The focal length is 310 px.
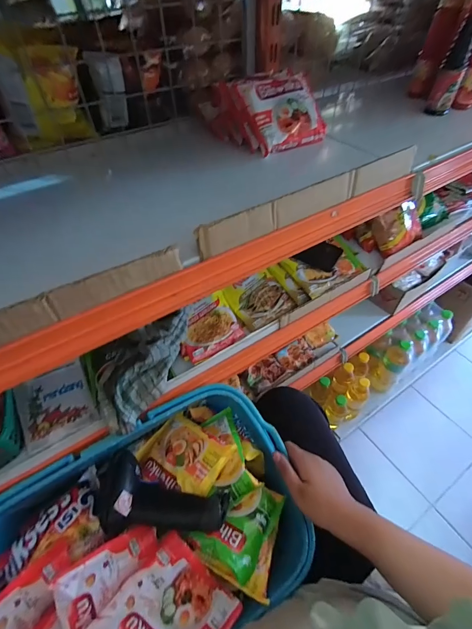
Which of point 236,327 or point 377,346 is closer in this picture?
point 236,327

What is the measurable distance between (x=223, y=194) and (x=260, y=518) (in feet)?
1.946

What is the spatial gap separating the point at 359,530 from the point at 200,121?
0.683 meters

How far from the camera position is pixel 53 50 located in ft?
1.402

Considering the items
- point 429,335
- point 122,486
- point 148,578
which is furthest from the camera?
point 429,335

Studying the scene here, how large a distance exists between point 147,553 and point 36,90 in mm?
637

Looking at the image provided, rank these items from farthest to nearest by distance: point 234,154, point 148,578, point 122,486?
point 234,154, point 122,486, point 148,578

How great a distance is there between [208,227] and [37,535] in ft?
1.397

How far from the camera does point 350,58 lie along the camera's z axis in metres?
0.810

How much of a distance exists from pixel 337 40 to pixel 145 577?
1.011m

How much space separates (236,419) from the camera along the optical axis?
489 mm

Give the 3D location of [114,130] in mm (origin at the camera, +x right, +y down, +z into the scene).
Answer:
(-218, -329, 546)

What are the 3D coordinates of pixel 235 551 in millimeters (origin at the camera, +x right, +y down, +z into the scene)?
(-1, 284, 366)

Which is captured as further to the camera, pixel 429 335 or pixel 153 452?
pixel 429 335

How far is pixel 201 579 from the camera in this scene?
0.363 m

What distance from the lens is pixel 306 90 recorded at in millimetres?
500

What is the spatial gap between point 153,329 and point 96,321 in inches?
6.37

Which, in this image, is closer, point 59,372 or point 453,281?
point 59,372

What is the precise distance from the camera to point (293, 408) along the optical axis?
60.7cm

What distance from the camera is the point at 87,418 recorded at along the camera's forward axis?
16.41 inches

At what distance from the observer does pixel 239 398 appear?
1.499 ft

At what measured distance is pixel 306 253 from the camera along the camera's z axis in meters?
0.577

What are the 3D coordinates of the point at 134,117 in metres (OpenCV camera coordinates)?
(-0.179, -0.348, 0.539)
